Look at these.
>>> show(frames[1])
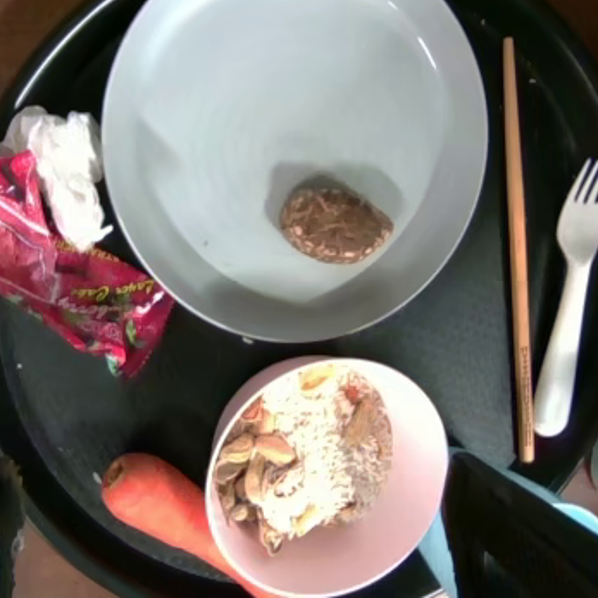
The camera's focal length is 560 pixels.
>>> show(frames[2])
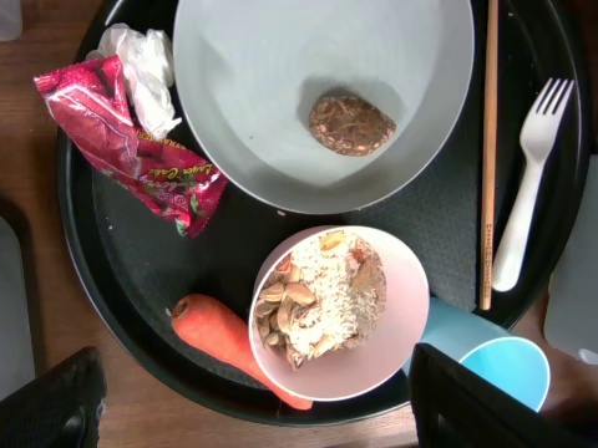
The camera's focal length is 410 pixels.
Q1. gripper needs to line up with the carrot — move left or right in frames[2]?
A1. left

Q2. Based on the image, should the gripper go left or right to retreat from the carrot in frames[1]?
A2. right

